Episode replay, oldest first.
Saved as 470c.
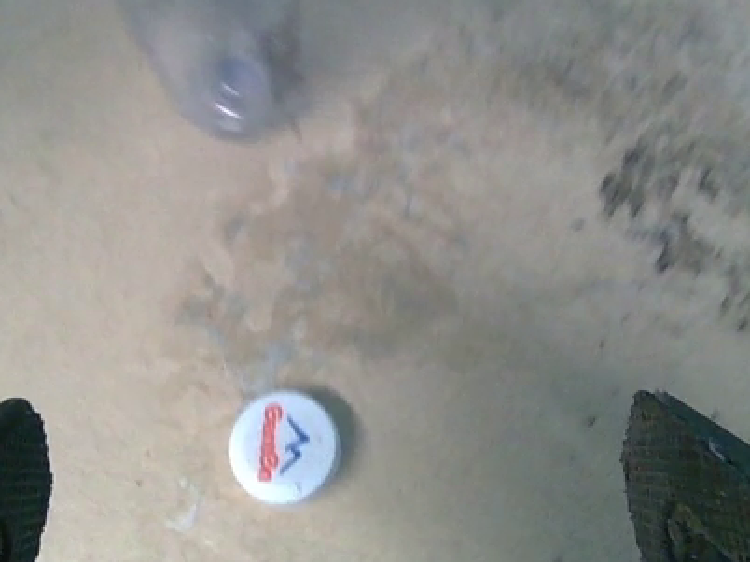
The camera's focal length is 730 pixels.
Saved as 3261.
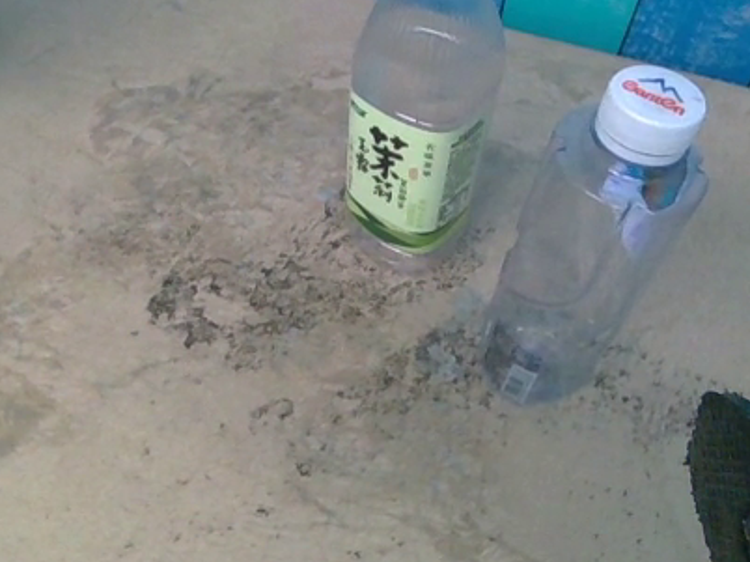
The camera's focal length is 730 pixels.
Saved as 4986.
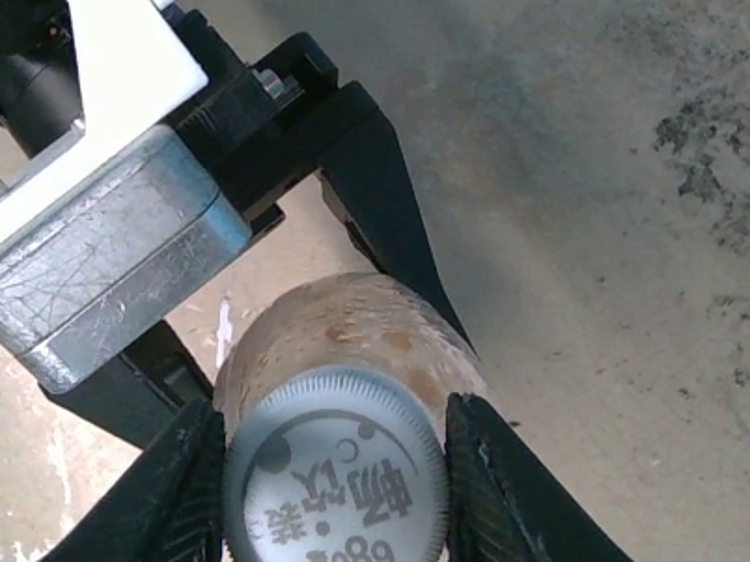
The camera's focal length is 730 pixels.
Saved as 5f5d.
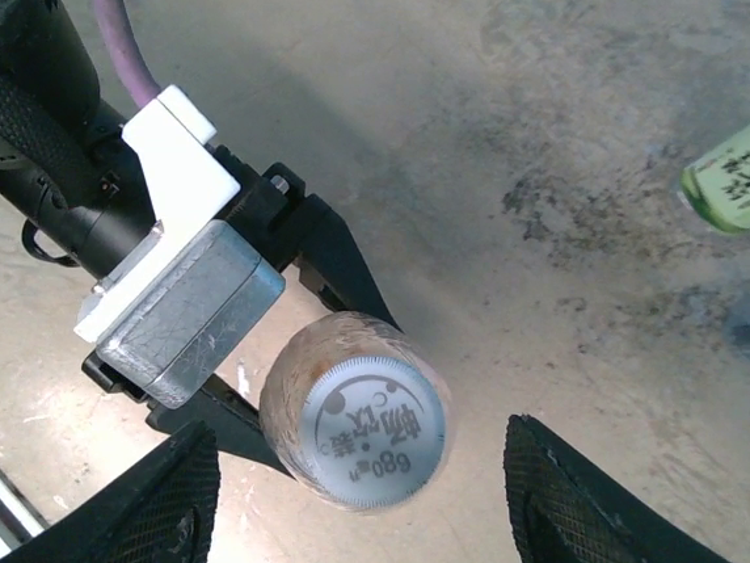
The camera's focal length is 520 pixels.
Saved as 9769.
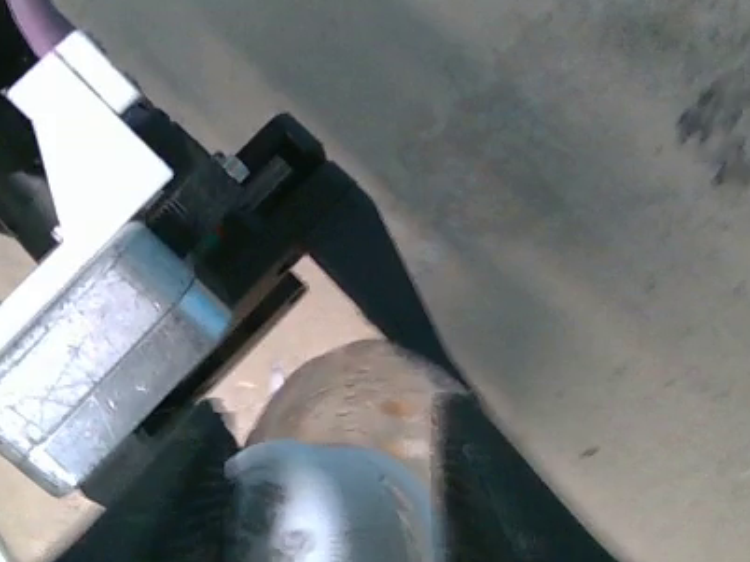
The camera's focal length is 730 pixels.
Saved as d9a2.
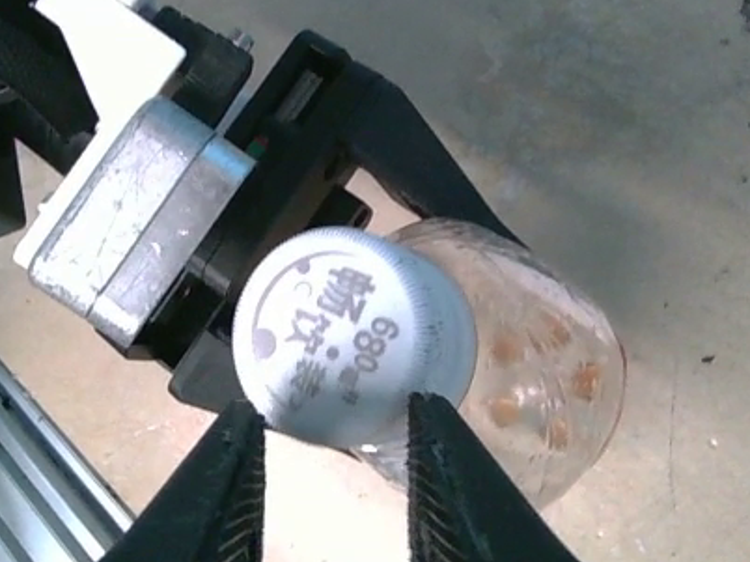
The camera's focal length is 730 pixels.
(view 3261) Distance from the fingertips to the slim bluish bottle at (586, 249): 196 millimetres.
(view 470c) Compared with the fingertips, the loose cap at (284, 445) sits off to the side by 14 millimetres to the left.
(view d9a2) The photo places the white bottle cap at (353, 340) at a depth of 98 millimetres.
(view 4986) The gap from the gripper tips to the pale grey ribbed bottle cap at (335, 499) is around 9 millimetres.
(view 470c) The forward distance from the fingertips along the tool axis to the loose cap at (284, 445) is 83 millimetres.
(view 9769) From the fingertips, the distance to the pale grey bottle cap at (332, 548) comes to 15 millimetres.
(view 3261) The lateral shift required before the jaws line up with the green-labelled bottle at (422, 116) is 38 millimetres to the right.
